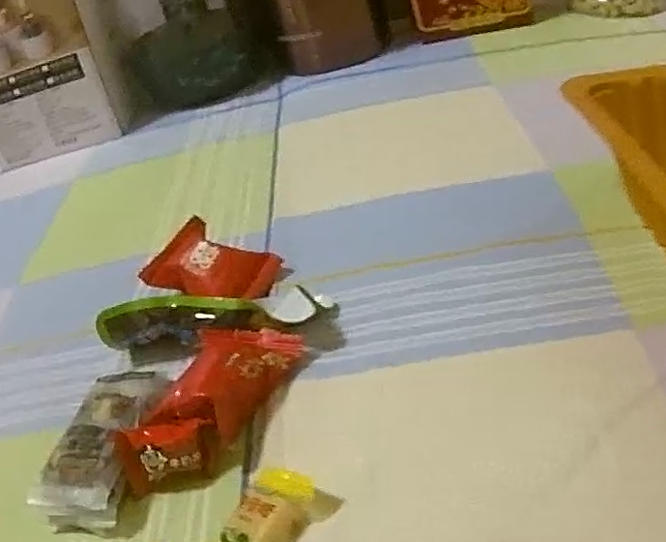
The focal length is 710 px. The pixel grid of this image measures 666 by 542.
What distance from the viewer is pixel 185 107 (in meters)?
0.650

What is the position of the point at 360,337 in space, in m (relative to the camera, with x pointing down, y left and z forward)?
(0.031, -0.013, 0.336)

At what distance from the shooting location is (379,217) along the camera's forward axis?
0.419 m

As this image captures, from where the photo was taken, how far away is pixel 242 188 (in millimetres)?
493

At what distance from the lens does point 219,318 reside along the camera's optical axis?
0.340 m

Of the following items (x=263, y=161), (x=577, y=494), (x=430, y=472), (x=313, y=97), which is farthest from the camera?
(x=313, y=97)

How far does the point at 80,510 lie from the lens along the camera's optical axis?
0.882ft

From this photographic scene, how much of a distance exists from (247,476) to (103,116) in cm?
44.0

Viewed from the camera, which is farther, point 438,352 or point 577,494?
point 438,352

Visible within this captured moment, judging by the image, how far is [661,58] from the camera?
52.2 cm

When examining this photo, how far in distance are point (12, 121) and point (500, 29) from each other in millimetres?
452

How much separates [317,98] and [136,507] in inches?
15.77

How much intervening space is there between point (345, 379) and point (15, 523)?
16.3 centimetres

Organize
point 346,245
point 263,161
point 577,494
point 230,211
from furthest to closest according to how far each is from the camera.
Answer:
point 263,161 → point 230,211 → point 346,245 → point 577,494

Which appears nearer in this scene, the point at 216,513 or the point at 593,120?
the point at 216,513

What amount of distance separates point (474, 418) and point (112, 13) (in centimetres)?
51.6

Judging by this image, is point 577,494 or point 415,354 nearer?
point 577,494

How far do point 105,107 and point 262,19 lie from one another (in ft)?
0.538

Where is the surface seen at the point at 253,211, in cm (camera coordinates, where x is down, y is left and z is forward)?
(-3.9, 5.0, 46.3)

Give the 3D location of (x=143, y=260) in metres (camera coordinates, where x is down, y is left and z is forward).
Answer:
(-0.008, 0.118, 0.446)

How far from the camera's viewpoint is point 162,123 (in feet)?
2.088

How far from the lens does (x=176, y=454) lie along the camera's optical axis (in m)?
0.277

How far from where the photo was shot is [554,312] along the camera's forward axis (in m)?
0.318
